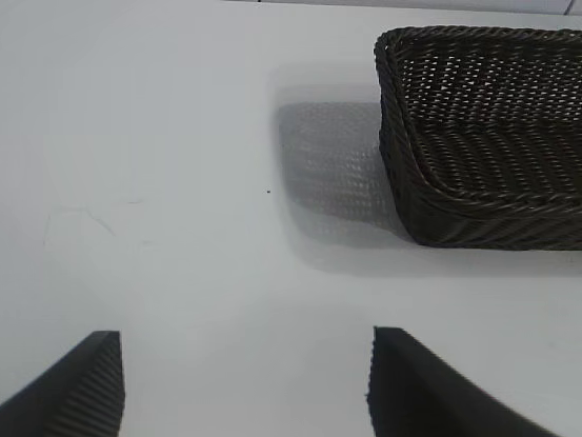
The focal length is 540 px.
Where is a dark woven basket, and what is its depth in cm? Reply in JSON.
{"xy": [482, 102], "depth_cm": 50.7}
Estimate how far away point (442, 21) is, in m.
0.66
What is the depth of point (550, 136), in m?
0.52
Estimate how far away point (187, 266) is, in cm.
41.9
